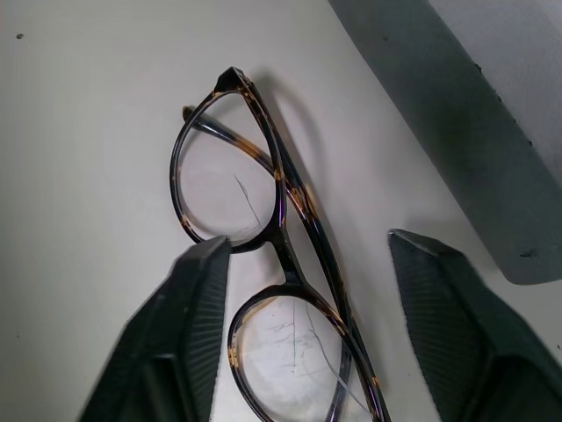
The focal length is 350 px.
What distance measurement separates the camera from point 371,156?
0.409ft

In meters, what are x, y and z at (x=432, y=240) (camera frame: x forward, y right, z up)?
(0.093, 0.042, -0.008)

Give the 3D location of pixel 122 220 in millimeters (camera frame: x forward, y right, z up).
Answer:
(132, -59, -4)

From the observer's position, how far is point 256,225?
0.417 feet

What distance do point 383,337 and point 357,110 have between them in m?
0.081

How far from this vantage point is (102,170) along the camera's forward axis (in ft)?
0.441

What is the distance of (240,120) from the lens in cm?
13.1

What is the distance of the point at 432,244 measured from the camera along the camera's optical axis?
87mm

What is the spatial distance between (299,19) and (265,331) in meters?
0.117

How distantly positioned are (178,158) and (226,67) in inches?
1.56

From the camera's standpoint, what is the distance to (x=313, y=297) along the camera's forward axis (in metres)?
0.120

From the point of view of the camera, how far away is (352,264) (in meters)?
0.122

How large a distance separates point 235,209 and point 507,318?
9.0 centimetres

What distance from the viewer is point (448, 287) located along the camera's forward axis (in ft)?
0.229

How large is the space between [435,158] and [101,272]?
128 mm

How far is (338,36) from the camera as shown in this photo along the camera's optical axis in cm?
13.1

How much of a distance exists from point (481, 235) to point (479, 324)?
0.199 feet

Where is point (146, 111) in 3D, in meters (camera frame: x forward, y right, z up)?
(0.135, -0.051, 0.039)
